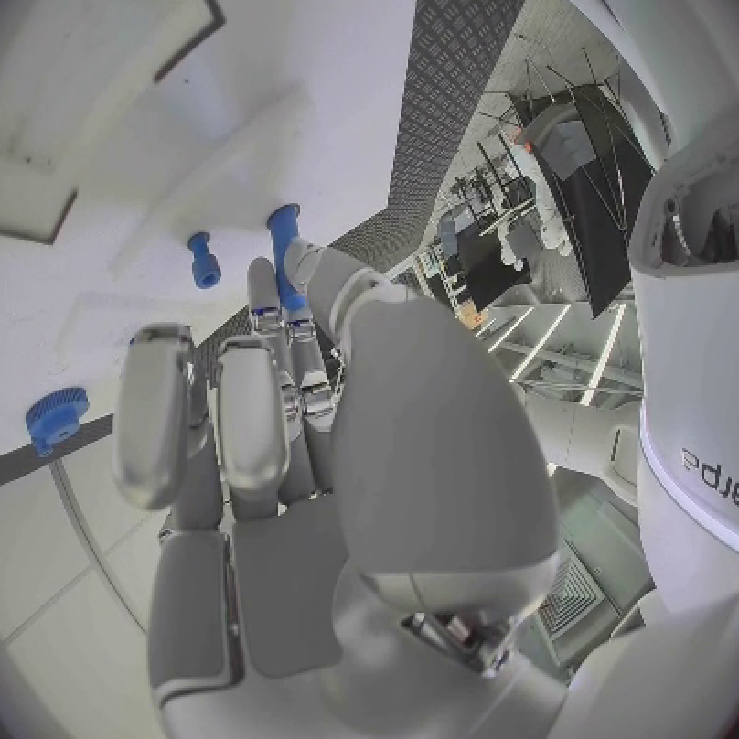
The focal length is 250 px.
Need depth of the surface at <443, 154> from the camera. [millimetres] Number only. 182
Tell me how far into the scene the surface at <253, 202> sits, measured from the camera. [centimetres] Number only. 10.2
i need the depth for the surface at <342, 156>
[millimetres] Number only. 115
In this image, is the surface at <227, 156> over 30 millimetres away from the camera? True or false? true
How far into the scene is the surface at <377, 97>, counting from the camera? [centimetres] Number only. 8.8
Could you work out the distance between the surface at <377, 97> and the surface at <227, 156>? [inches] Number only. 2.9
